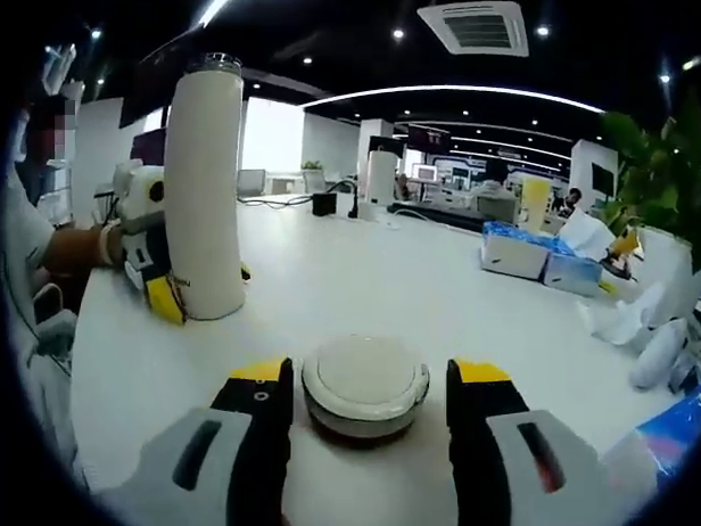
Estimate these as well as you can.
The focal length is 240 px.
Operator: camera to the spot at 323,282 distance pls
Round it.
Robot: The camera is 0.27 m from the spot at 323,282.
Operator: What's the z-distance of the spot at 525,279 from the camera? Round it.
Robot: That's 0.29 m.
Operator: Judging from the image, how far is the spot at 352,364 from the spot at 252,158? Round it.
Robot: My estimate is 5.37 m.
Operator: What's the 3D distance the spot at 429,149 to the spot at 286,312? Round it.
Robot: 3.13 m or so.
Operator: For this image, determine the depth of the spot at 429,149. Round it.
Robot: Roughly 2.73 m from the viewpoint.
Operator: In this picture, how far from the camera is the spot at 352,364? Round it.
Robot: Roughly 0.11 m from the viewpoint.
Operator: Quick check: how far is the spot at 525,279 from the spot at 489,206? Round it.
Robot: Looks like 1.86 m.
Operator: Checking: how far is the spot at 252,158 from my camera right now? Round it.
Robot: Roughly 4.49 m from the viewpoint.
